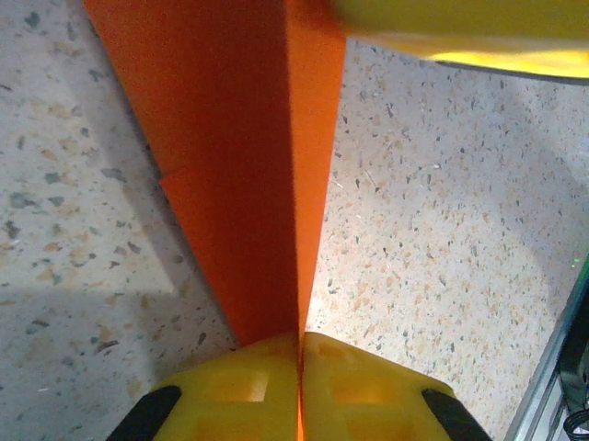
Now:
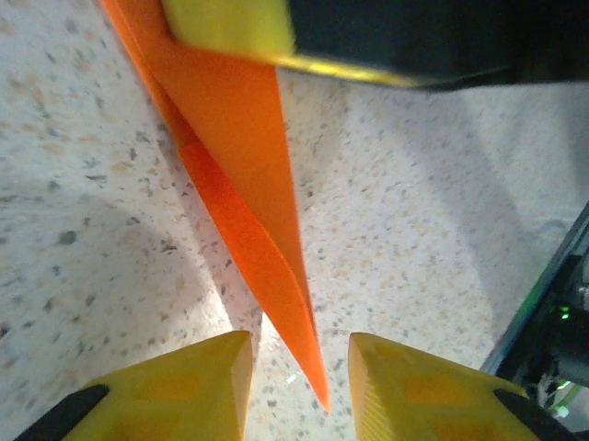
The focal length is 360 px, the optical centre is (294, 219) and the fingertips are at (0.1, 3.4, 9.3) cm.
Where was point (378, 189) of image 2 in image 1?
[396, 183]
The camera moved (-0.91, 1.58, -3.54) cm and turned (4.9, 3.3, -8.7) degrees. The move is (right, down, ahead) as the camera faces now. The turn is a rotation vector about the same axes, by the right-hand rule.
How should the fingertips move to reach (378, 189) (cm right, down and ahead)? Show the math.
Match in image 1: (396, 183)
Lens distortion: small
Corrected for the turn = (396, 183) rotated by (-4.9, -3.3, 8.7) degrees = (376, 228)
Disparity in y = 228 - 189 = 39 px
Pixels from centre = 228 - 219 = 9 px
Depth = (focal length * move down - pixels from centre * move ahead) / disparity = (360 * 1.58 - 9 * (-3.54)) / 39 = (568.8 - (-31.86)) / 39 = 600.66 / 39 = 15.4 cm
Right of the camera = (x - centre x) * depth / focal length = (378 - 294) * 15.4 / 360 = 3.6 cm
Down from the camera = (y - centre y) * depth / focal length = (189 - 219) * 15.4 / 360 = -1.3 cm
Offset = (right, down, depth) - fingertips = (3.6, -1.3, 15.4) - (0.1, 3.4, 9.3) = (3.5, -4.7, 6.1) cm
If I closed now, would that point be between the fingertips? no
